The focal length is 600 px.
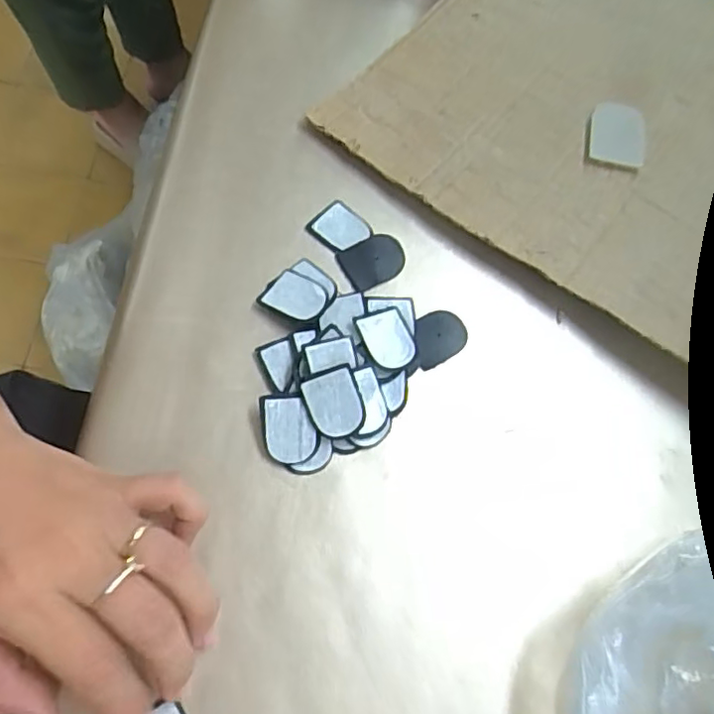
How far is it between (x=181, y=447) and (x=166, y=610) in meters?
0.086

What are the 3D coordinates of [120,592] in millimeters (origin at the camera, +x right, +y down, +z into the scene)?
(-85, 85, 215)

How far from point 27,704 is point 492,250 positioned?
295 millimetres

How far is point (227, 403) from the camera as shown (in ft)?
0.977

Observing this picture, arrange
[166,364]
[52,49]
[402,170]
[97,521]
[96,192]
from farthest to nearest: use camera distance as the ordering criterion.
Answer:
[96,192], [52,49], [402,170], [166,364], [97,521]

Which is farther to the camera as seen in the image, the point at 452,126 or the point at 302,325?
the point at 452,126

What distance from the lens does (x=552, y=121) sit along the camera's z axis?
369 millimetres

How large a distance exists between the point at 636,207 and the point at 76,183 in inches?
43.09

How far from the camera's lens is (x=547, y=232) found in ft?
1.101

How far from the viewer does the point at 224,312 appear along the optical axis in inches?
12.37

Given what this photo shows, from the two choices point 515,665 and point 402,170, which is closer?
point 515,665

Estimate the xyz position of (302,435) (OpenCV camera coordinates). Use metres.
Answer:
(-0.026, 0.038, 0.286)

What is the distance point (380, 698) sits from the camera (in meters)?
0.253

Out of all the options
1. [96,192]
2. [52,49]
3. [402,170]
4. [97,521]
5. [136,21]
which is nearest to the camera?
[97,521]

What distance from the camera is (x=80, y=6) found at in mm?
858

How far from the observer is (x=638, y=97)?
381 mm

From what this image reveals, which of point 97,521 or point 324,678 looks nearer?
point 97,521

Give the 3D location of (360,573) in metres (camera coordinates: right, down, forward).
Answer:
(0.002, 0.099, 0.273)

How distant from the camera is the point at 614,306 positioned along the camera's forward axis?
0.316 m

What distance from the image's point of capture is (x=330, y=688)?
0.252 meters

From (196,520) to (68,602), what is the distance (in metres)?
0.059

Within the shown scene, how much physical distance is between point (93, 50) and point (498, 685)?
1.060 m

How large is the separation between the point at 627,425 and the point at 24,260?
1.101 metres
